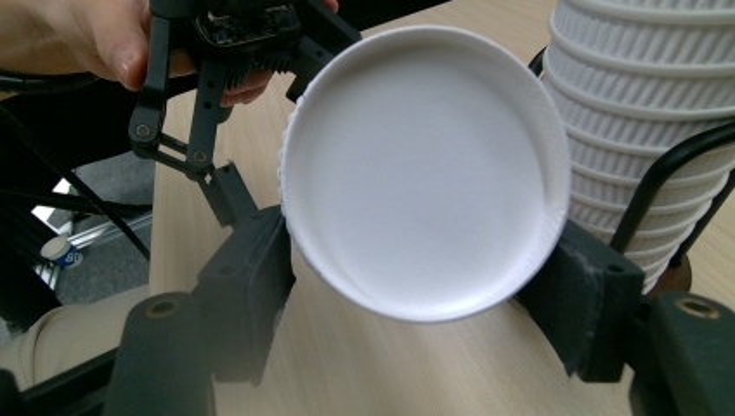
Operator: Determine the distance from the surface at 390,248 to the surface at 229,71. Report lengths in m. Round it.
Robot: 0.14 metres
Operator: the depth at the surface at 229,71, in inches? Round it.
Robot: 7 inches
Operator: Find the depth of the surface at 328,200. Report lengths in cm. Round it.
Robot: 8 centimetres
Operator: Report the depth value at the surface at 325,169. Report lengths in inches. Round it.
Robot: 3 inches
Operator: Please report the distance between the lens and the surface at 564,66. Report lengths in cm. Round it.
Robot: 14 centimetres
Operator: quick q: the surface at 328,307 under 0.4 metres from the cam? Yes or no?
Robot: yes
